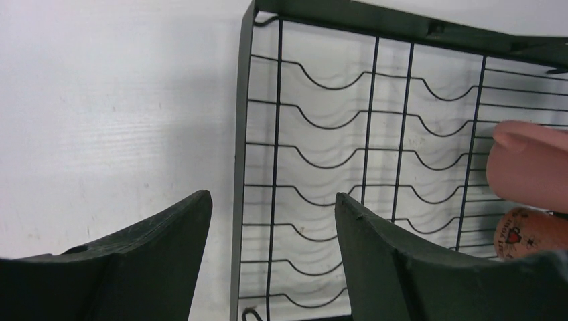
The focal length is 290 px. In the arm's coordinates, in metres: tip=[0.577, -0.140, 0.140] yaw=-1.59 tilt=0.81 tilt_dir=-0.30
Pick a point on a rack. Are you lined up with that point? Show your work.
Rack: pixel (368, 126)
Going straight down, the gripper lands at: (241, 168)
Offset right in the image ~ 0.129 m
Offset up in the image ~ 0.038 m
Image right, in the arm's axes = (cos(yaw), sin(yaw)) = (cos(-1.59), sin(-1.59)) = (-0.019, -1.000)
Image up, in the arm's axes = (-sin(yaw), cos(yaw)) = (1.000, -0.019)
Move = offset right * image right + offset up * image up = 0.129 * (-0.019, -1.000) + 0.038 * (1.000, -0.019) = (0.036, -0.130) m
Goal = tip + move = (0.577, -0.140) + (0.036, -0.130) = (0.613, -0.270) m
Distance to move = sqrt(0.036**2 + (-0.130)**2) = 0.135 m
Lined up (within 0.02 m)? 0.135 >= 0.02, so no
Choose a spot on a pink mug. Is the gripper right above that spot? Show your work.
Pink mug: pixel (527, 160)
Going straight down, the gripper lands at: (241, 168)
Offset right in the image ~ 0.267 m
Offset up in the image ~ 0.007 m
Image right, in the arm's axes = (cos(yaw), sin(yaw)) = (cos(-1.59), sin(-1.59)) = (-0.019, -1.000)
Image up, in the arm's axes = (-sin(yaw), cos(yaw)) = (1.000, -0.019)
Move = offset right * image right + offset up * image up = 0.267 * (-0.019, -1.000) + 0.007 * (1.000, -0.019) = (0.002, -0.267) m
Goal = tip + move = (0.577, -0.140) + (0.002, -0.267) = (0.579, -0.407) m
Distance to move = sqrt(0.002**2 + (-0.267)**2) = 0.267 m
Lined up (within 0.02 m)? 0.267 >= 0.02, so no
